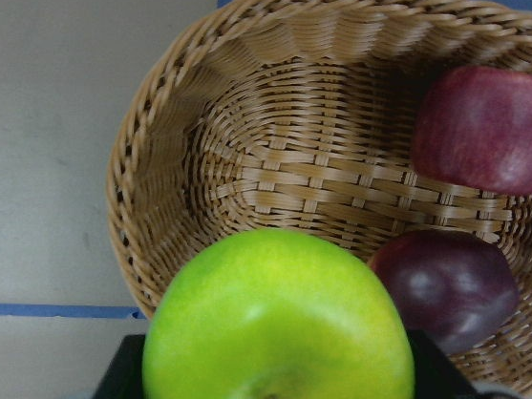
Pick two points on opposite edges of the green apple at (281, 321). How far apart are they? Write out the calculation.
True size ~ 7.7 cm
Edges: (152, 321), (400, 321)
Size in pixels = 400 - 152 = 248 px
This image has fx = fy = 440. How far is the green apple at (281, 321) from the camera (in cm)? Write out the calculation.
Distance from the camera = focal length * true size / size in pixels = 440 * 7.7 / 248 = 13.7 cm
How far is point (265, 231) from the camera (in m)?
0.149
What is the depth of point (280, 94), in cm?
29.0
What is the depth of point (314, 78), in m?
0.289
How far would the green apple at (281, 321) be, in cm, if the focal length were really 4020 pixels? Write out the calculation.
Distance from the camera = focal length * true size / size in pixels = 4020 * 7.7 / 248 = 124.8 cm
